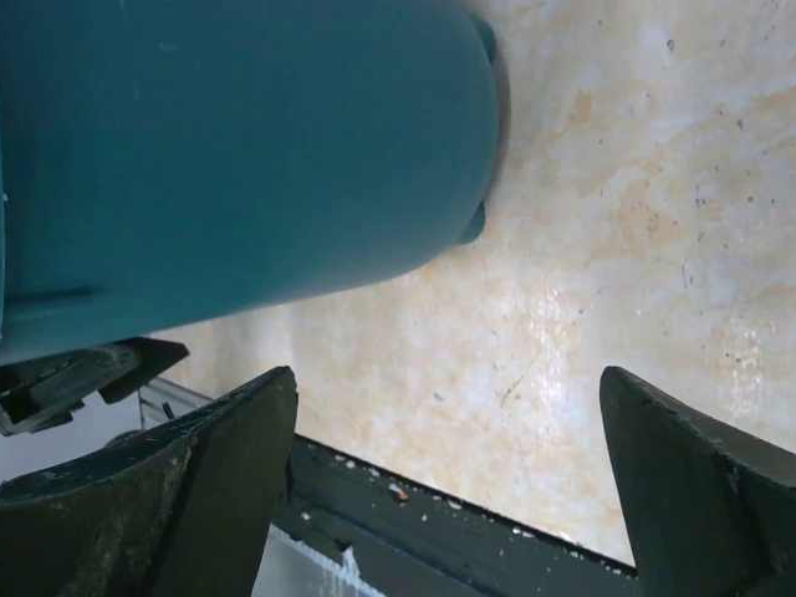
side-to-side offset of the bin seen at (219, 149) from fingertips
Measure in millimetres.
Best guess: 80 mm left.
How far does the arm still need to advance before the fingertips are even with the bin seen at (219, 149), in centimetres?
That'd be 8.1 cm.
